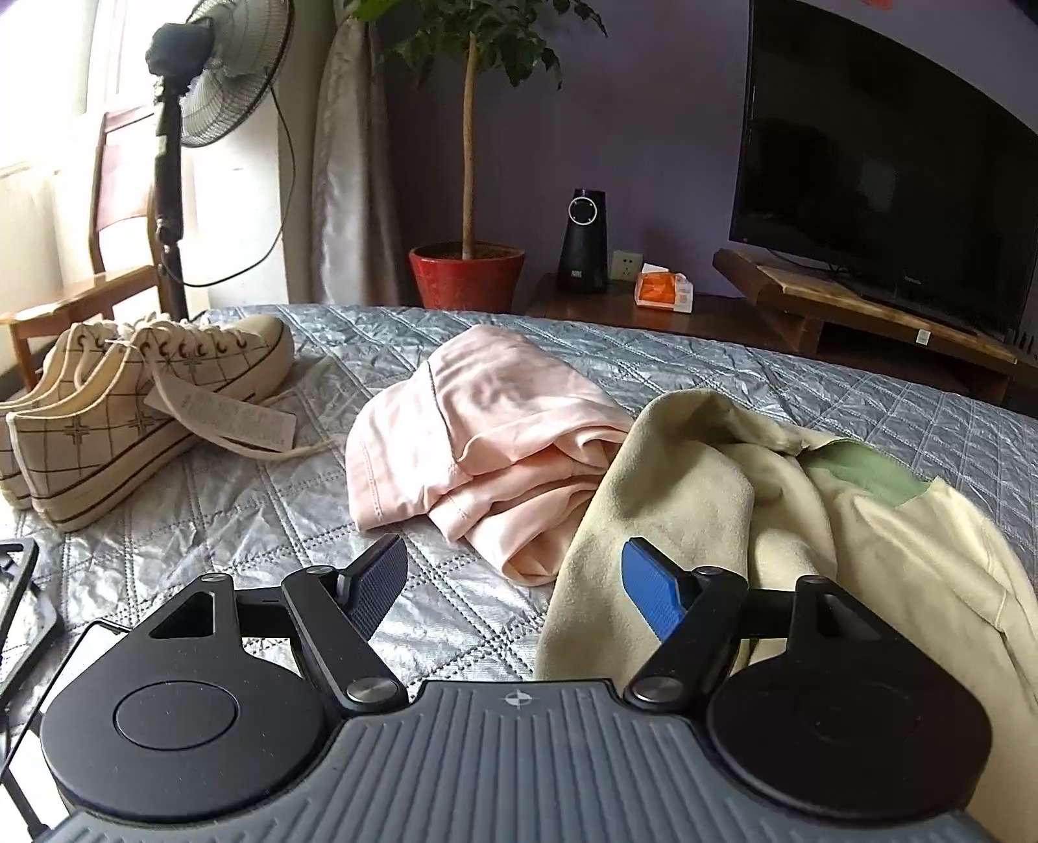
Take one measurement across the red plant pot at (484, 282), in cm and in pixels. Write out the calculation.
True size ~ 20.5 cm
Edges: (414, 273), (518, 279)
Size in the image = sqrt((518 - 414)**2 + (279 - 273)**2) = 104 px
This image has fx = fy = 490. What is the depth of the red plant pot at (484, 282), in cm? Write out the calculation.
Depth = focal length * true size / size in the image = 490 * 20.5 / 104 = 96.6 cm
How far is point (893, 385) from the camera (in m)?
0.42
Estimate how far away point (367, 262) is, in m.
0.95
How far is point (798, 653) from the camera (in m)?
0.06
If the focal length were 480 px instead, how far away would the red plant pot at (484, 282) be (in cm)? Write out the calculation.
Depth = focal length * true size / size in the image = 480 * 20.5 / 104 = 94.6 cm
